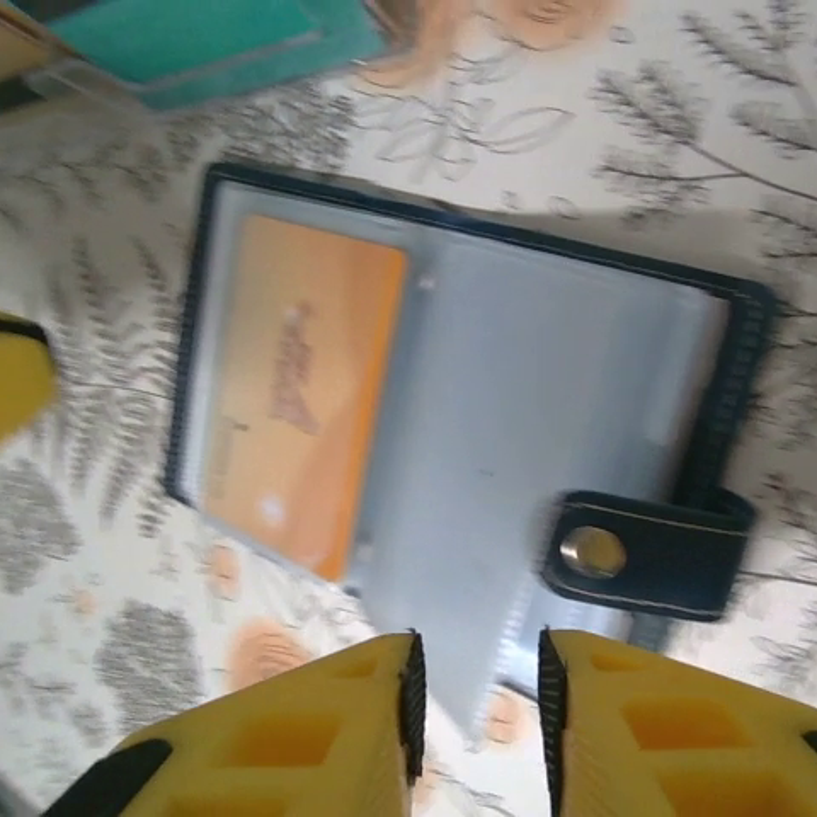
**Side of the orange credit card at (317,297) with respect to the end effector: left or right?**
Left.

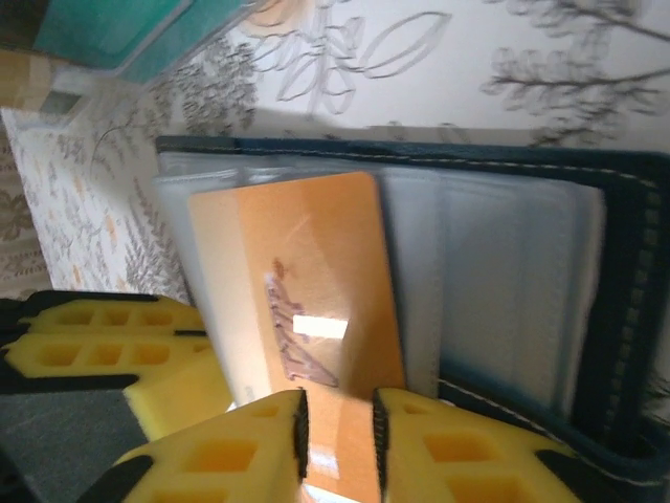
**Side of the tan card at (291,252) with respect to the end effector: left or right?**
Left.

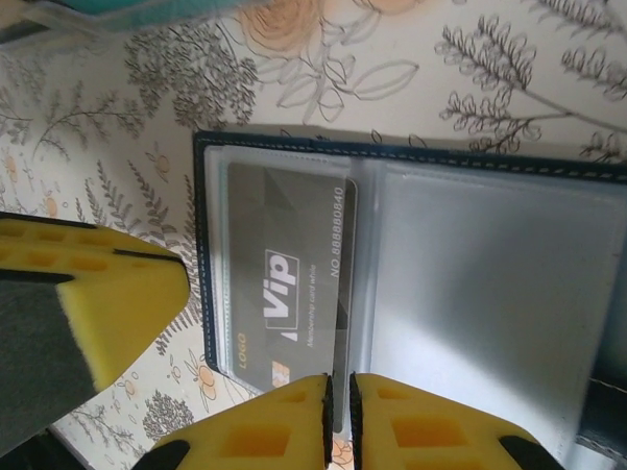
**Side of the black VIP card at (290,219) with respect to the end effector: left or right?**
Left.

